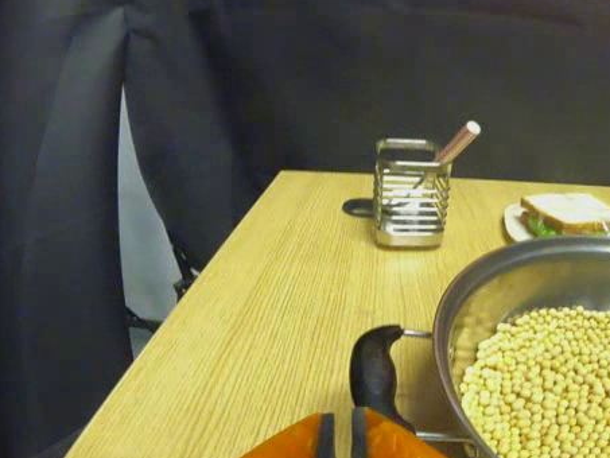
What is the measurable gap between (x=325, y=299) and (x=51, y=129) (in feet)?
1.60

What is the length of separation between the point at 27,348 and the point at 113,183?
1.099 feet

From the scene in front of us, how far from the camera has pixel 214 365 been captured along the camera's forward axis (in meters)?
0.27

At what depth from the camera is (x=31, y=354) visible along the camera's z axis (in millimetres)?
551

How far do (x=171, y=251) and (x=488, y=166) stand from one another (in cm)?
63.9

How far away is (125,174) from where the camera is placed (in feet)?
2.41

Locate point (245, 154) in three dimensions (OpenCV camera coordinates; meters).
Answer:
(-0.115, -0.161, 0.805)

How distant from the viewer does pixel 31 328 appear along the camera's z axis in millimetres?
549

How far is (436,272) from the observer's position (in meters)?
0.39

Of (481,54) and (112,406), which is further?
(481,54)

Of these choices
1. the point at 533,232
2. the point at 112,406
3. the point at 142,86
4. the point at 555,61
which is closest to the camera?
the point at 112,406

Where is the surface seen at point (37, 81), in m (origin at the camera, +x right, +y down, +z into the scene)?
(-0.391, -0.230, 0.496)

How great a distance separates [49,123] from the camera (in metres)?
0.53

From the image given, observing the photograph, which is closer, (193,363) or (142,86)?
(193,363)

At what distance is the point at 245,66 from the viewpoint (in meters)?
0.71

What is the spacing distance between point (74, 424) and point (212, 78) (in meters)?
0.76

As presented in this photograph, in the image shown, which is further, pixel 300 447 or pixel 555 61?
pixel 555 61

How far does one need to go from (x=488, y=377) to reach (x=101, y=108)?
648mm

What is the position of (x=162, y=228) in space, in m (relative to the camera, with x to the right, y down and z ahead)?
(-0.283, 0.001, 0.819)

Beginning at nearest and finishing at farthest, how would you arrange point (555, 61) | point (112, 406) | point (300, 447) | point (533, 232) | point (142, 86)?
point (300, 447), point (112, 406), point (533, 232), point (555, 61), point (142, 86)

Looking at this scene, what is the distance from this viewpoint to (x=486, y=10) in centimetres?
56.9

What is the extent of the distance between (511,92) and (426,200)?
15.12 inches

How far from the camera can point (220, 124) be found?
770mm
